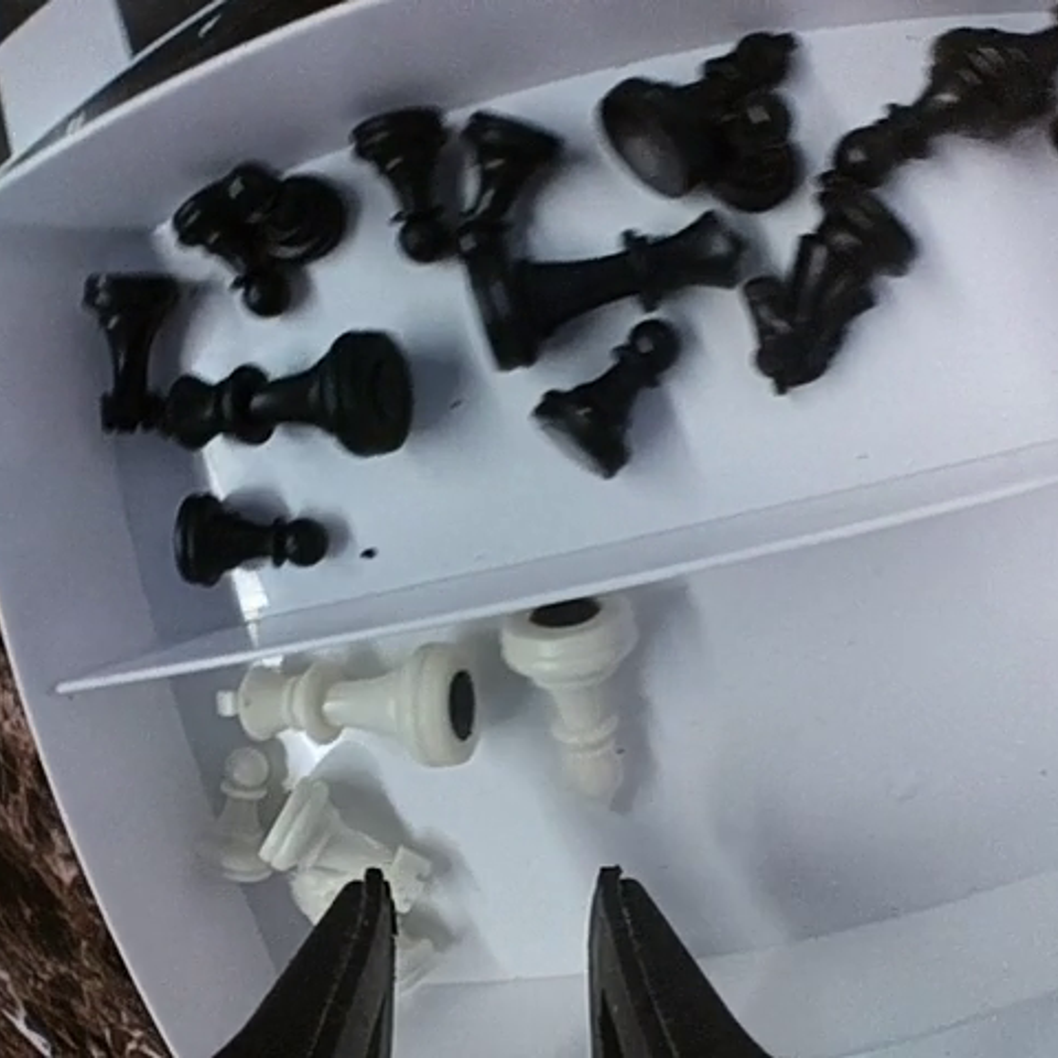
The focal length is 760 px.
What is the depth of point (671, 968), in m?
0.069
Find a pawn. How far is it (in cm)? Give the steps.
Position in the image: (217, 541)
Edge pixels: (175, 540), (327, 540)
Apparent size = 327 − 175 = 152 px
Physical size ≈ 2.5 cm
Distance = focal length × physical size ÷ apparent size = 760 × 2.5 ÷ 152 = 12.5 cm
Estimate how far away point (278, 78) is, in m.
0.092
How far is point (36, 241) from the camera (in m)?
0.109
